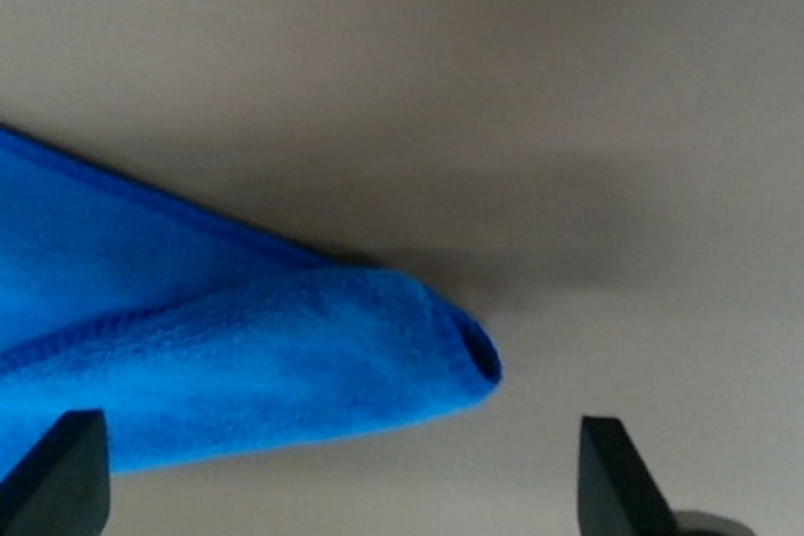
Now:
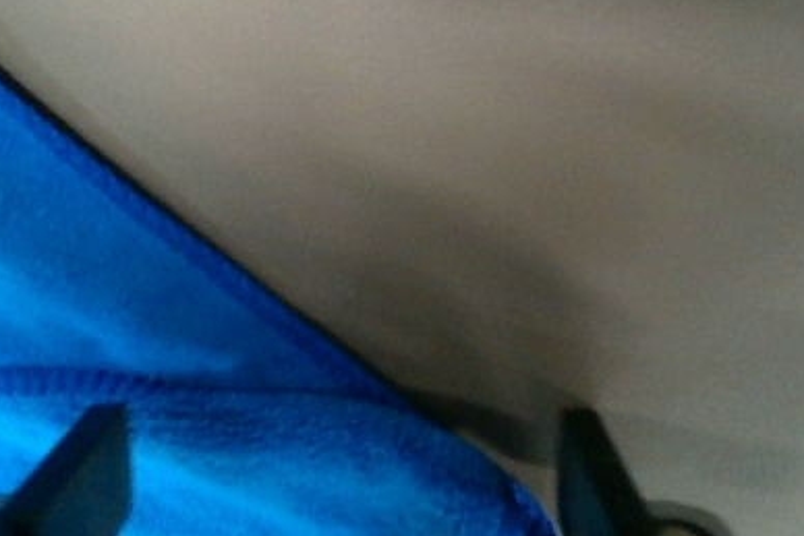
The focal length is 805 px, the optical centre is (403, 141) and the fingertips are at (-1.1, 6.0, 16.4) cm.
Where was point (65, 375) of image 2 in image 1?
[70, 333]
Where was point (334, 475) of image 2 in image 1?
[304, 328]
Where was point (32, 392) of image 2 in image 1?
[47, 355]
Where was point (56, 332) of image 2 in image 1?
[54, 297]
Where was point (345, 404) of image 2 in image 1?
[296, 274]
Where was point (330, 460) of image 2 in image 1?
[297, 316]
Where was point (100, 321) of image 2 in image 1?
[89, 275]
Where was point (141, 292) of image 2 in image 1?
[115, 242]
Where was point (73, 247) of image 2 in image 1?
[50, 223]
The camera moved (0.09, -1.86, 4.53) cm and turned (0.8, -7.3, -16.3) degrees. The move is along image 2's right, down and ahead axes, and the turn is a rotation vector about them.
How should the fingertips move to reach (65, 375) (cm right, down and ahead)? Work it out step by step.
Same point in image 1: (70, 333)
Lens distortion: small
Without the rotation = (70, 333) rotated by (-0.8, 7.3, 16.3) degrees = (143, 253)
Parallax in y = 253 - 375 = -122 px
Pixels from centre = 253 - 141 = 112 px
Depth = (focal length × move down - pixels from centre × move ahead) / parallax = (805 × (-1.86) - 112 × 4.53) / (-122) = (-1497.3 - 507.36) / (-122) = -2004.66 / (-122) = 16.4 cm
Right of the camera = (x - centre x) × depth / focal length = (65 - 403) × 16.4 / 805 = -6.9 cm
Down from the camera = (y - centre y) × depth / focal length = (375 - 141) × 16.4 / 805 = 4.8 cm
Offset = (right, down, depth) - fingertips = (-6.9, 4.8, 16.4) - (-1.1, 6.0, 16.4) = (-5.8, -1.2, 0.0) cm
Would closing now pinch that exact spot? no
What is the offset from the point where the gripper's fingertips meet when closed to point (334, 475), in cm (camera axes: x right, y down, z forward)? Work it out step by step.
Same point in image 1: (304, 328)
Lens distortion: small
Without the rotation = (304, 328) rotated by (-0.8, 7.3, 16.3) degrees = (356, 317)
Parallax in y = 317 - 475 = -158 px
Pixels from centre = 317 - 141 = 176 px
Depth = (focal length × move down - pixels from centre × move ahead) / parallax = (805 × (-1.86) - 176 × 4.53) / (-158) = (-1497.3 - 797.28) / (-158) = -2294.58 / (-158) = 14.5 cm
Right of the camera = (x - centre x) × depth / focal length = (334 - 403) × 14.5 / 805 = -1.2 cm
Down from the camera = (y - centre y) × depth / focal length = (475 - 141) × 14.5 / 805 = 6.0 cm
Offset = (right, down, depth) - fingertips = (-1.2, 6.0, 14.5) - (-1.1, 6.0, 16.4) = (-0.1, 0.0, -1.9) cm
Would closing now pinch that exact spot? yes
